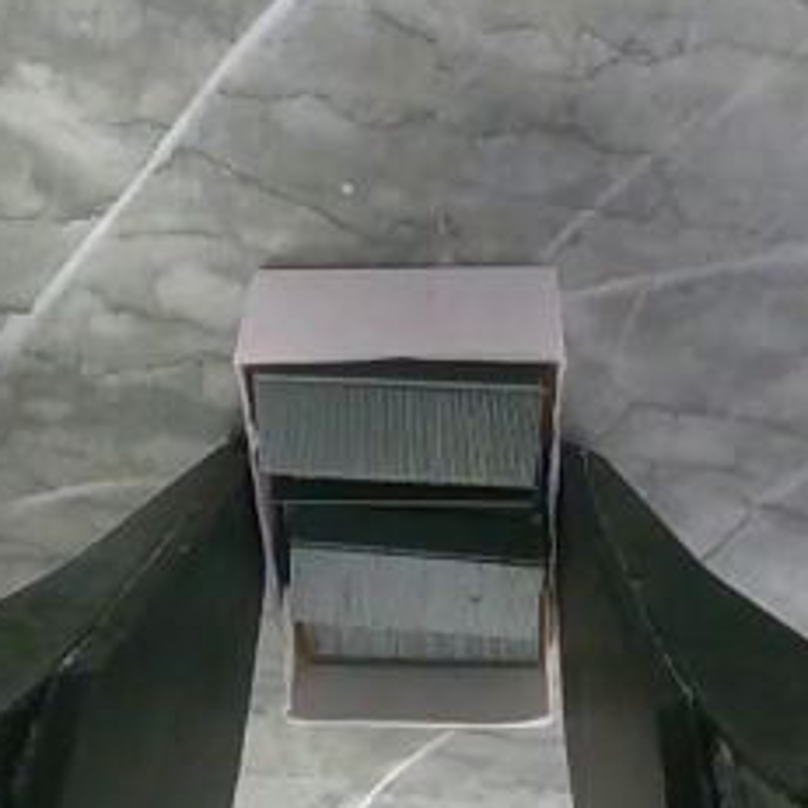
How wide does the box measure, in centimetres? Answer: Somewhere near 2.9 centimetres.
How far away does the box sit from the point where this was shot, in centimetres? Answer: Depth: 12.5 centimetres.
